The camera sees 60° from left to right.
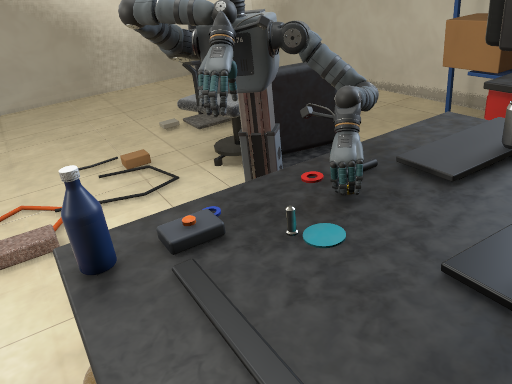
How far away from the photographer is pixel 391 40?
4.820 metres

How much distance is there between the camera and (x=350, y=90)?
105.0 centimetres

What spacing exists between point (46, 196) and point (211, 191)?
1328mm

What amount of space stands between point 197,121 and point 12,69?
3120 millimetres

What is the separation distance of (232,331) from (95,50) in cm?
656.0

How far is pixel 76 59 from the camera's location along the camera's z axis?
248.29 inches

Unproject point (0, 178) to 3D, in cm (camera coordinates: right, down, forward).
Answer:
(-225.4, -11.9, 388.1)

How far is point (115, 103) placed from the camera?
5976 millimetres

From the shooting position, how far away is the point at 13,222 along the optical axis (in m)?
3.082

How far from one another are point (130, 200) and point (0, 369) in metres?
1.518

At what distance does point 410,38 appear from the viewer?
15.084 feet

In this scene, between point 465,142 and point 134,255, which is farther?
point 465,142

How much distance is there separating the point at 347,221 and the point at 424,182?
10.53 inches

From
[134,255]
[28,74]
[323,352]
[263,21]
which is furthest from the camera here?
[28,74]

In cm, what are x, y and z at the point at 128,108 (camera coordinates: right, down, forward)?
(-163.8, -107.3, 565.2)

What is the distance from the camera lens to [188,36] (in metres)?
1.376

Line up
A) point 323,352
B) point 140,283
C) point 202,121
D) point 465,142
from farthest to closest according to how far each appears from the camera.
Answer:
point 202,121 → point 465,142 → point 140,283 → point 323,352

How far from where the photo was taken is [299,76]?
2017 mm

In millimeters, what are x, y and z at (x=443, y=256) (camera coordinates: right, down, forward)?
(350, 121, 822)

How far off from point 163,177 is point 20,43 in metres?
3.870

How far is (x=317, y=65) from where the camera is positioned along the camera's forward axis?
1.295 metres

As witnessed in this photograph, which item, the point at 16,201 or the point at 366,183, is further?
the point at 16,201

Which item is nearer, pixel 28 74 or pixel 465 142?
pixel 465 142
